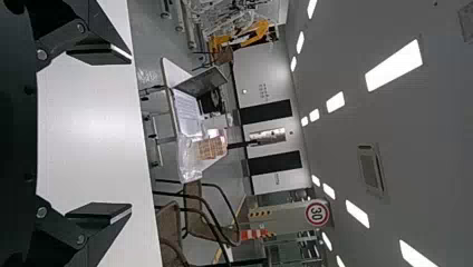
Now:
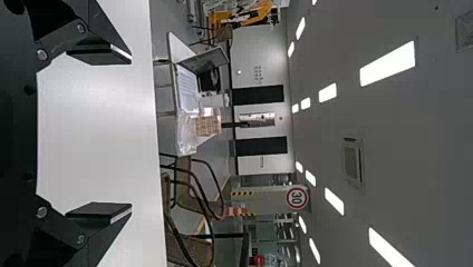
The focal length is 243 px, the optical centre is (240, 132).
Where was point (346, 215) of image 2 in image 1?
[372, 227]
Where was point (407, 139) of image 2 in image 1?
[427, 141]
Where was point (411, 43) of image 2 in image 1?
[414, 42]
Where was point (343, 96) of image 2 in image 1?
[351, 103]
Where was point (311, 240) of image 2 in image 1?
[338, 258]
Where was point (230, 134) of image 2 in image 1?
[241, 153]
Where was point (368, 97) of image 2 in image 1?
[378, 102]
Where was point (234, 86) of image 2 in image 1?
[241, 105]
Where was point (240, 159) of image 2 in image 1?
[254, 178]
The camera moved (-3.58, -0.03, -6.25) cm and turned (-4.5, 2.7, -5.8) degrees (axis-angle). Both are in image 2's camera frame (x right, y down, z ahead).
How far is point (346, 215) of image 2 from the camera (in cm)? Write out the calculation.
Same point in image 1: (372, 227)
Lens distortion: small
Without the rotation = (372, 227) rotated by (4.5, -2.7, 5.8) degrees = (345, 215)
Parallax in x = 345 - 346 = -1 px, too small to triangulate
Depth by eye: about 470.8 cm
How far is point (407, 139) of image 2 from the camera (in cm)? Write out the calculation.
Same point in image 1: (427, 141)
Lens distortion: small
Without the rotation = (427, 141) rotated by (4.5, -2.7, 5.8) degrees = (408, 140)
Parallax in x = 408 - 407 = 1 px, too small to triangulate
Depth by eye: about 262.2 cm
